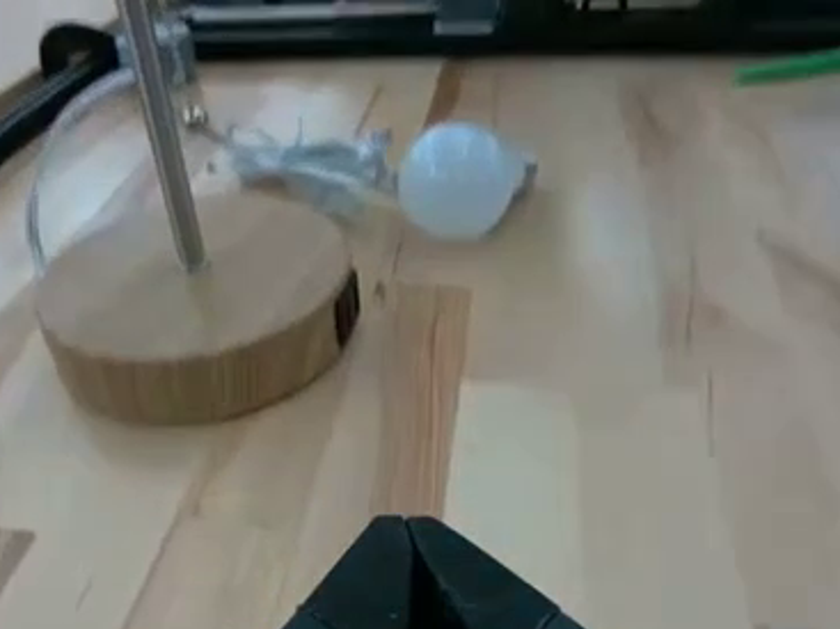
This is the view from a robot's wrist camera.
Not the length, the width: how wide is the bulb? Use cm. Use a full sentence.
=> A gripper closing on the bulb needs an opening of about 5.8 cm.
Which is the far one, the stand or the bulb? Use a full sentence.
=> Depth comparison of the stand and the bulb: the farther is the bulb.
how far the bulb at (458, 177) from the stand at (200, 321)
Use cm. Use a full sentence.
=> A string stretched from the bulb to the stand would measure 15.8 cm.
